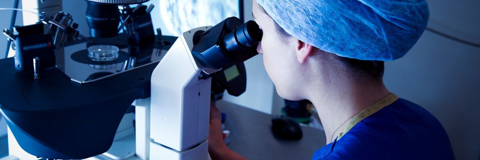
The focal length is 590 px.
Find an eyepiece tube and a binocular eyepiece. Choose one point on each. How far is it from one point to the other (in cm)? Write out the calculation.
Eyepiece tube: at (243, 37), depth: about 95.6 cm
Binocular eyepiece: at (227, 43), depth: about 97.8 cm
Gap in the image plane: about 2.8 cm
Depth gap = 97.8 - 95.6 = 2.2 cm
Straight-line distance = sqrt(gap in the image plane^2 + depth gap^2) = sqrt(2.8^2 + 2.2^2) = 3.6 cm
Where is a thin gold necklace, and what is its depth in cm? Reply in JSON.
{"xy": [342, 124], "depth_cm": 101.4}
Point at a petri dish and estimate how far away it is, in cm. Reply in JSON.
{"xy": [103, 53], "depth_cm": 120.4}
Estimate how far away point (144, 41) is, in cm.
134.1
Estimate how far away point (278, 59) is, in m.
0.994
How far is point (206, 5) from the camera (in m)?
1.607
